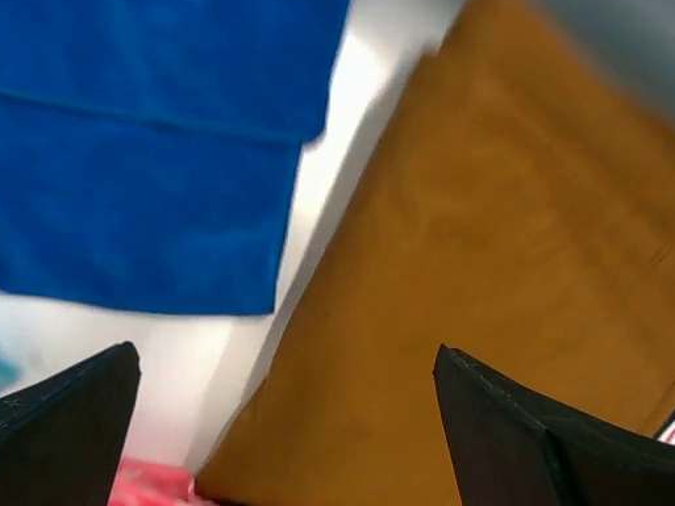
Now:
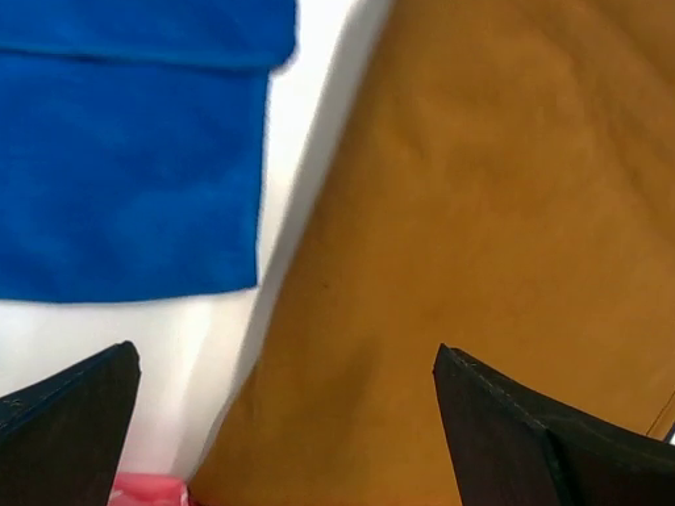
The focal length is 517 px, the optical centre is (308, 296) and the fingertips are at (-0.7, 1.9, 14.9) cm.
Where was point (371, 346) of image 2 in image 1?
[359, 369]
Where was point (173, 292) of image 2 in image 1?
[205, 310]
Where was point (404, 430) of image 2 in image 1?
[384, 446]
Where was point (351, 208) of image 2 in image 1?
[353, 256]
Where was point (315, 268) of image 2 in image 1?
[320, 301]
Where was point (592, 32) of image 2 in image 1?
[553, 138]
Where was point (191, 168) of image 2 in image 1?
[231, 215]
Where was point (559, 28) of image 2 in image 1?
[526, 134]
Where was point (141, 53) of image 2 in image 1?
[204, 123]
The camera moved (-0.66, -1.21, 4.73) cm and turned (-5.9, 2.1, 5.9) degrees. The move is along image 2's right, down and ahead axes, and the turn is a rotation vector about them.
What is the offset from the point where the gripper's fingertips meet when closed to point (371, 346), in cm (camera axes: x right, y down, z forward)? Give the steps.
Match in image 1: (359, 369)
Lens distortion: small
Without the rotation = (359, 369) rotated by (5.9, -2.1, -5.9) degrees = (344, 311)
Parallax in y = 311 - 346 = -35 px
Pixels from centre = 311 - 296 = 15 px
Depth = (focal length * move down - pixels from centre * move ahead) / parallax = (517 * (-1.21) - 15 * 4.73) / (-35) = (-625.57 - 70.95) / (-35) = -696.52 / (-35) = 19.9 cm
Right of the camera = (x - centre x) * depth / focal length = (371 - 308) * 19.9 / 517 = 2.4 cm
Down from the camera = (y - centre y) * depth / focal length = (346 - 296) * 19.9 / 517 = 1.9 cm
Offset = (right, down, depth) - fingertips = (2.4, 1.9, 19.9) - (-0.7, 1.9, 14.9) = (3.1, 0.0, 5.0) cm
Between the fingers? no
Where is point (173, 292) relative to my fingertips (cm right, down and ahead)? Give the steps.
Match in image 1: (205, 310)
Lens distortion: small
Without the rotation = (205, 310) rotated by (5.9, -2.1, -5.9) degrees = (184, 268)
Parallax in y = 268 - 292 = -24 px
Pixels from centre = 268 - 296 = -28 px
Depth = (focal length * move down - pixels from centre * move ahead) / parallax = (517 * (-1.21) - (-28) * 4.73) / (-24) = (-625.57 - (-132.44)) / (-24) = -493.13 / (-24) = 20.5 cm
Right of the camera = (x - centre x) * depth / focal length = (173 - 308) * 20.5 / 517 = -5.4 cm
Down from the camera = (y - centre y) * depth / focal length = (292 - 296) * 20.5 / 517 = -0.2 cm
Offset = (right, down, depth) - fingertips = (-5.4, -0.2, 20.5) - (-0.7, 1.9, 14.9) = (-4.7, -2.1, 5.6) cm
Between the fingers? no
